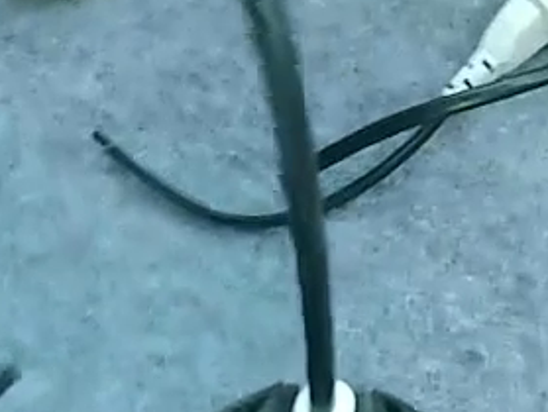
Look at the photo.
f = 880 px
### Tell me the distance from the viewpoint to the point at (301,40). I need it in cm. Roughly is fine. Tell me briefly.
The distance between the lens and the point at (301,40) is 28 cm.

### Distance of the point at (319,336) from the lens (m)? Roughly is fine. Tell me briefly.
The point at (319,336) is at a depth of 0.11 m.

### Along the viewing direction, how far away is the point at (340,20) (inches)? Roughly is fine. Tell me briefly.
The distance between the lens and the point at (340,20) is 11 in.

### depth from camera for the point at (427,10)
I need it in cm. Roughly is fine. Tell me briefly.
Seen from the camera, the point at (427,10) lies at a depth of 27 cm.

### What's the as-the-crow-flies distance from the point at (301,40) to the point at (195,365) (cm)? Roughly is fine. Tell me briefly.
The distance of the point at (301,40) from the point at (195,365) is about 10 cm.

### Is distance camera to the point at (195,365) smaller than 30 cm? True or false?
True.

